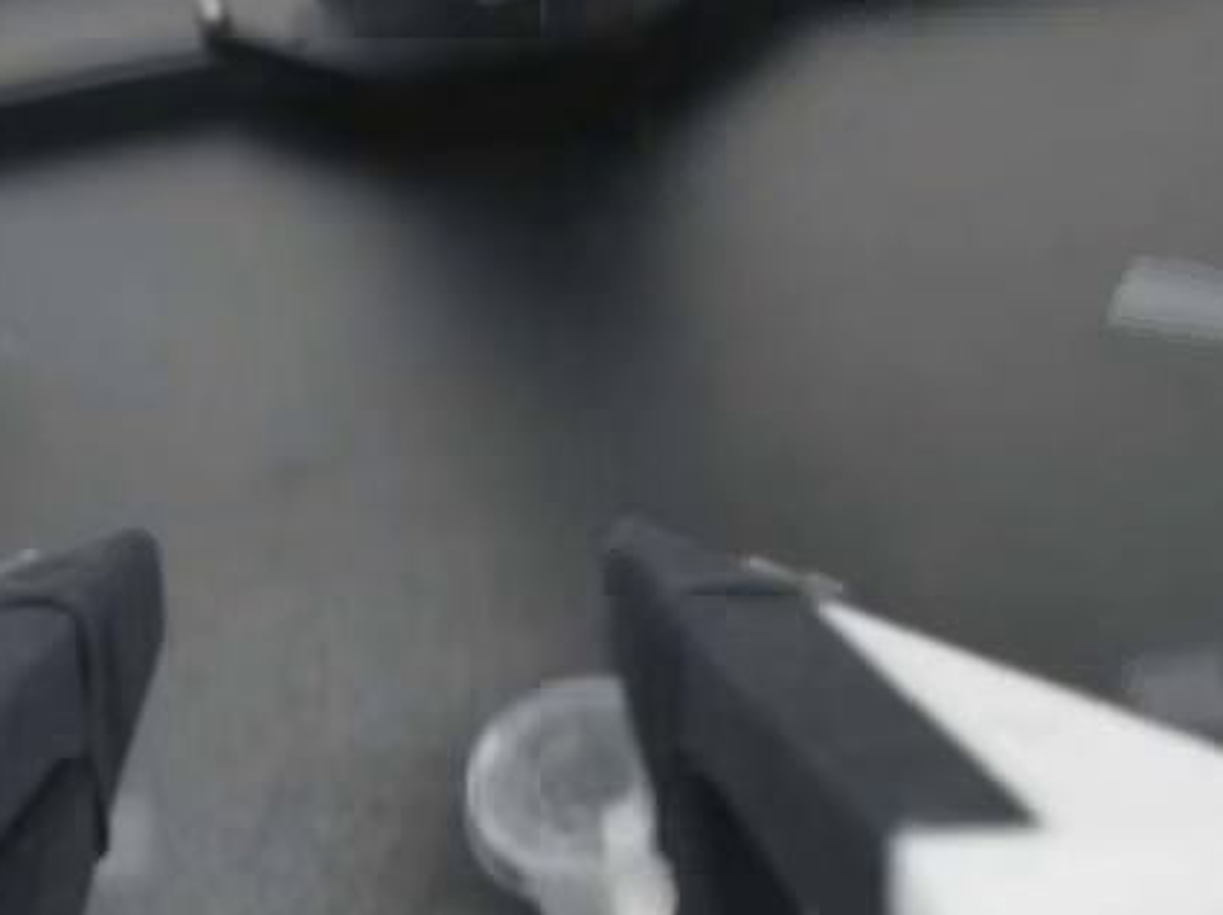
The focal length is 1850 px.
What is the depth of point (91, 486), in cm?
48.5
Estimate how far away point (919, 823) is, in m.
0.069
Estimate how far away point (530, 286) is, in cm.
51.7
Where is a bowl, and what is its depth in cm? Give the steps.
Pixel: (556, 785)
Edges: (534, 908), (564, 680)
Size in the image = sqrt((564 - 534)^2 + (908 - 680)^2) = 230 px
Physical size ≈ 4.1 cm
Distance = focal length * physical size / size in the image = 1850 * 4.1 / 230 = 33.0 cm
